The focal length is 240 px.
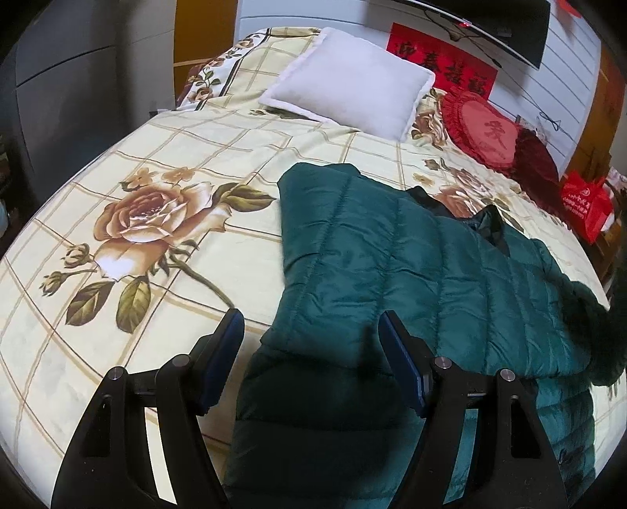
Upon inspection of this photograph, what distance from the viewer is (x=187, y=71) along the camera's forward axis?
77.3 centimetres

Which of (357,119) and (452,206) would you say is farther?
(357,119)

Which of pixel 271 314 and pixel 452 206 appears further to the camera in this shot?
pixel 452 206

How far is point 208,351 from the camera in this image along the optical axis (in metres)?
0.081

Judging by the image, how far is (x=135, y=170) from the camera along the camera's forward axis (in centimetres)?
29.6

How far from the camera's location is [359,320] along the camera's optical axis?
0.147 meters

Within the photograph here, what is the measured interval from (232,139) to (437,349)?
0.433m

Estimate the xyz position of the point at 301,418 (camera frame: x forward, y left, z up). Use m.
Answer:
(0.113, 0.005, -0.090)

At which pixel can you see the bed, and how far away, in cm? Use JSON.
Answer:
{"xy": [165, 137], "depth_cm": 34.9}

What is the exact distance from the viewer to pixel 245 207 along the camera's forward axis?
0.269 meters

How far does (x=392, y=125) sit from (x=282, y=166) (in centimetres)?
37.8

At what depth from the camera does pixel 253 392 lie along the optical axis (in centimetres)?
12.4

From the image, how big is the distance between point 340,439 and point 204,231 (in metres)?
0.222

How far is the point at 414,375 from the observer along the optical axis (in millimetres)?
68

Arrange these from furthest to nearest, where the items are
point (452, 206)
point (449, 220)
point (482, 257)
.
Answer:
point (452, 206)
point (449, 220)
point (482, 257)

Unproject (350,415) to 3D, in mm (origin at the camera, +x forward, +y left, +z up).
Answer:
(115, -23, -91)

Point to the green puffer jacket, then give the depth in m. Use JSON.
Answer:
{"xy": [412, 282], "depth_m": 0.161}

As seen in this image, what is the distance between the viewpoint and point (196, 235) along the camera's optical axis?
0.230 m

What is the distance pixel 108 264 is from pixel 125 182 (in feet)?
0.559
